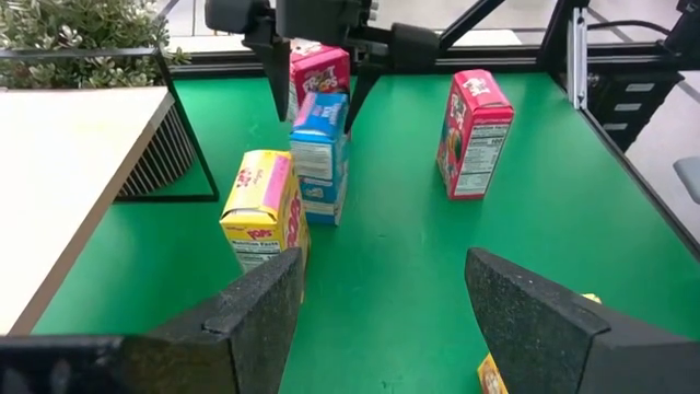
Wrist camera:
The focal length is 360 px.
Q1. How much more must the gripper move forward for its fingers to be level with the yellow box seen at (264, 217)? (in m) Roughly is fine.
A1. Around 0.12 metres.

Q2. Follow the gripper's pointing line: does it get within 0.034 metres of the yellow box seen at (264, 217)?
A2. No.

Q3. Is the red box seen at (319, 61) positioned less than 0.2 metres from the arm's fingertips?
A3. No.

